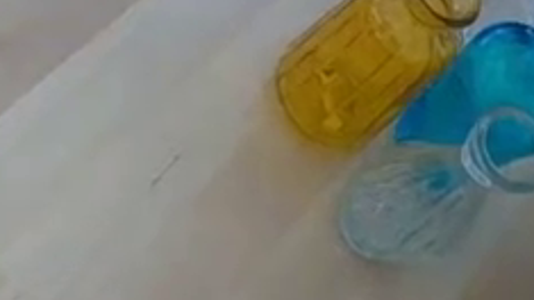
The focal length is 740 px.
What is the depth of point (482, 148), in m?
0.298
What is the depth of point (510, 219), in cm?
43.1
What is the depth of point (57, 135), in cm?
35.6
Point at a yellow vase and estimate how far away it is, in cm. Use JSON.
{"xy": [382, 44], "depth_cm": 32.7}
